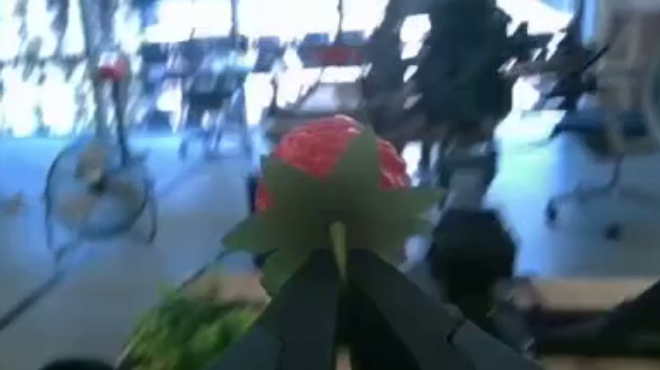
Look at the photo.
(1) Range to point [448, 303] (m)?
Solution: 0.64
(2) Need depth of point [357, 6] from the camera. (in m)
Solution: 4.10
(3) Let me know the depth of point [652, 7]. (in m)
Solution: 3.90
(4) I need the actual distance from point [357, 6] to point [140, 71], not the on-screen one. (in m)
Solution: 1.81
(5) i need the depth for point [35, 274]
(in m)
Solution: 2.71
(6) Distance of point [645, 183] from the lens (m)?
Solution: 3.46
